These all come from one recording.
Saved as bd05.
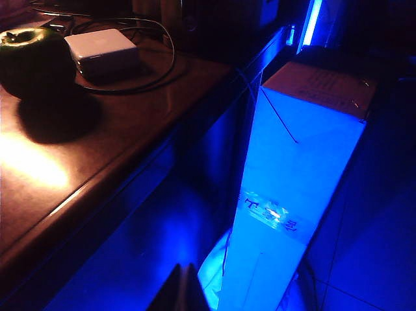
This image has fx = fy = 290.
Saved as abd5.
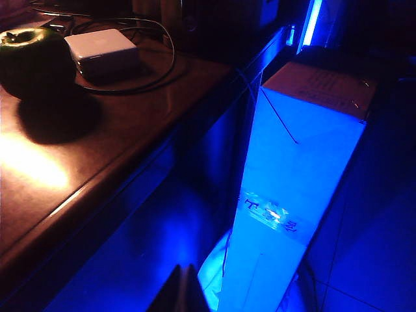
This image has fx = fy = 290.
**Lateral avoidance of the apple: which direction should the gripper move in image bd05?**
right

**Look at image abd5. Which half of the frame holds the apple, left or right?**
left

